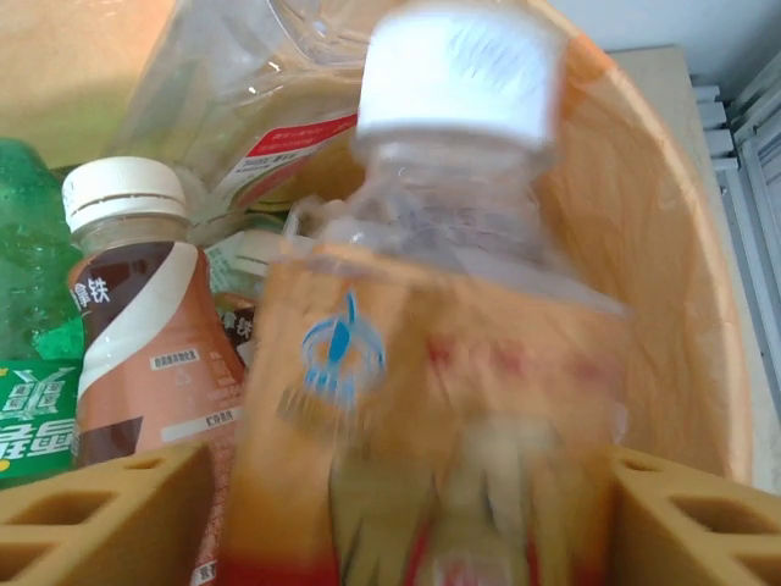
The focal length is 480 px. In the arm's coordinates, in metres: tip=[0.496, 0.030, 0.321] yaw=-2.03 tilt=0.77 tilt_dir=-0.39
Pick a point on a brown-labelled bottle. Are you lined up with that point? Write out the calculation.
Brown-labelled bottle: at (134, 318)
Going straight down, the gripper lands at: (391, 463)
Gap right in the picture ≈ -0.066 m
Gap up in the picture ≈ 0.034 m
Picture right, in the arm's axes = (cos(yaw), sin(yaw)) = (cos(-2.03), sin(-2.03)) = (-0.443, -0.896)
Picture up, in the arm's axes = (-sin(yaw), cos(yaw)) = (0.896, -0.443)
Move = gap right × picture right + gap up × picture up = -0.066 × (-0.443, -0.896) + 0.034 × (0.896, -0.443) = (0.060, 0.044) m
New position = tip + move = (0.496, 0.030) + (0.060, 0.044) = (0.556, 0.074) m
Distance to move = √(0.060² + 0.044²) = 0.074 m
Lined up (within 0.02 m)? 0.074 ≥ 0.02, so no
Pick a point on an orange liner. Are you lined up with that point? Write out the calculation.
Orange liner: at (665, 269)
Going straight down, the gripper lands at: (391, 463)
Gap right in the picture ≈ 0.066 m
Gap up in the picture ≈ 0.045 m
Picture right, in the arm's axes = (cos(yaw), sin(yaw)) = (cos(-2.03), sin(-2.03)) = (-0.443, -0.896)
Picture up, in the arm's axes = (-sin(yaw), cos(yaw)) = (0.896, -0.443)
Move = gap right × picture right + gap up × picture up = 0.066 × (-0.443, -0.896) + 0.045 × (0.896, -0.443) = (0.011, -0.079) m
New position = tip + move = (0.496, 0.030) + (0.011, -0.079) = (0.507, -0.049) m
Distance to move = √(0.011² + (-0.079)²) = 0.080 m
Lined up (within 0.02 m)? 0.080 ≥ 0.02, so no
